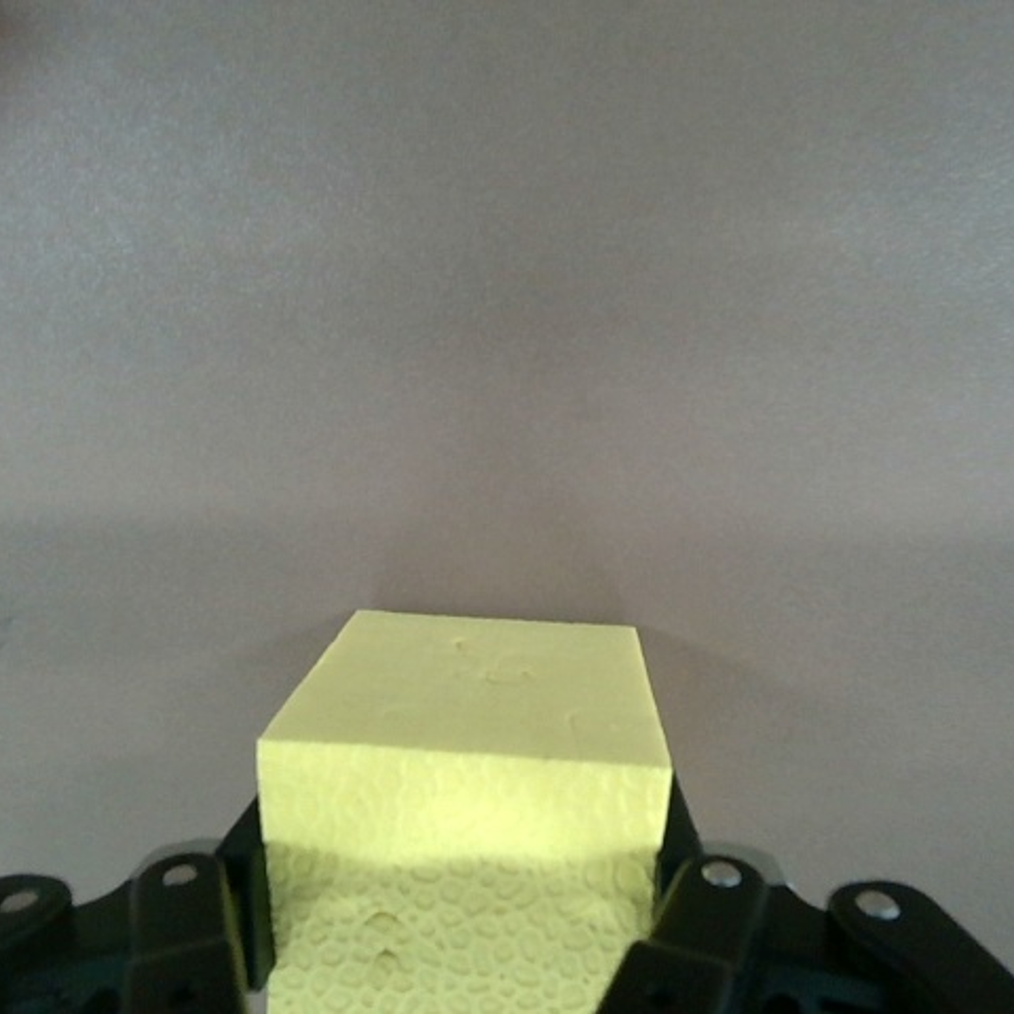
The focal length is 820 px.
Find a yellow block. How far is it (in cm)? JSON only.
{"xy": [465, 772], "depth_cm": 11.5}
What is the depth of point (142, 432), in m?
0.176
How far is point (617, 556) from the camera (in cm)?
17.5
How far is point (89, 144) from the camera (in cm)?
16.7
